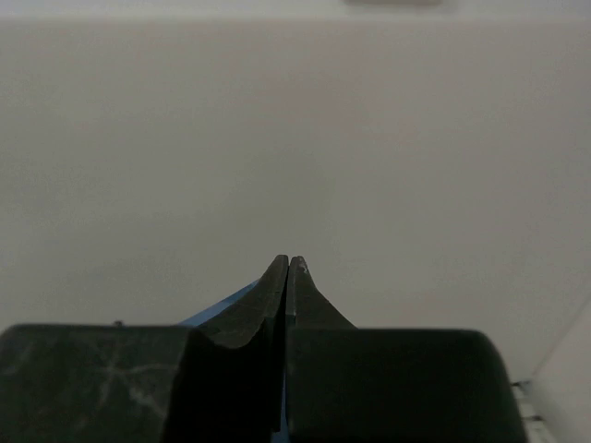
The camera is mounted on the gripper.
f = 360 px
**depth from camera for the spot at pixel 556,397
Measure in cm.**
approx. 55 centimeters

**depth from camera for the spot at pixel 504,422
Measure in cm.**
approx. 3 centimeters

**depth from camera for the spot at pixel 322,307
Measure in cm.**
approx. 9 centimeters

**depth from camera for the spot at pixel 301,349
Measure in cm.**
approx. 3 centimeters

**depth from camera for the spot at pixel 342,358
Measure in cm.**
approx. 3 centimeters

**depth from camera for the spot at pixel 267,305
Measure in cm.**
approx. 9 centimeters

